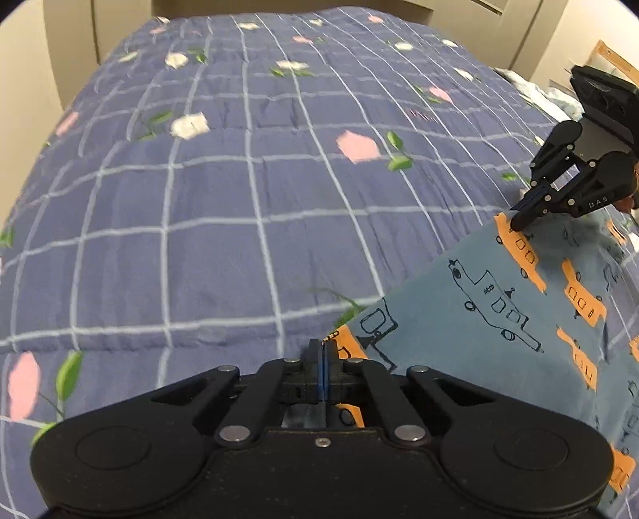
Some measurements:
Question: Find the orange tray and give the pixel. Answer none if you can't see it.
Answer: none

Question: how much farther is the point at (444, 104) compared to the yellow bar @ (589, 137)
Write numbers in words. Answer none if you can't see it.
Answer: none

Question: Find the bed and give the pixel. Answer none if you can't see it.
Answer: (224, 224)

